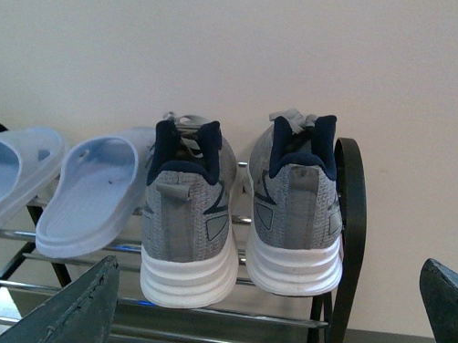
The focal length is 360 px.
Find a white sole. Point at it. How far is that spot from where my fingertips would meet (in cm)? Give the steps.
Where the fingertips would meet: pixel (268, 268), depth ≈ 10.0 cm
White sole: pixel (289, 273), depth ≈ 27.9 cm
Forward = object depth − fingertip depth = 27.9 − 10.0 = 17.9 cm
Right of the fingertips ≈ 3.0 cm
Down from the fingertips ≈ 4.4 cm
Straight-line distance = √(forward² + right² + down²) = √(17.9² + 3.0² + 4.4²) = 18.7 cm
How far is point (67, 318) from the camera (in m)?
0.07
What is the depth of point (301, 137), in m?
0.32
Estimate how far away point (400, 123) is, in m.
0.47
